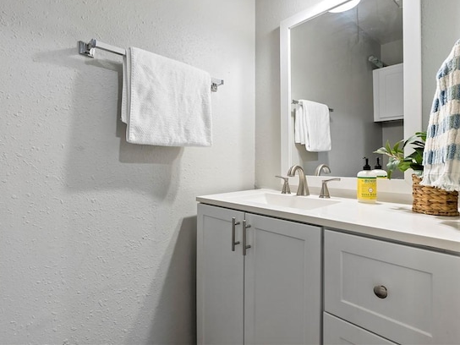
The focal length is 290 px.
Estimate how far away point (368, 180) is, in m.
1.095
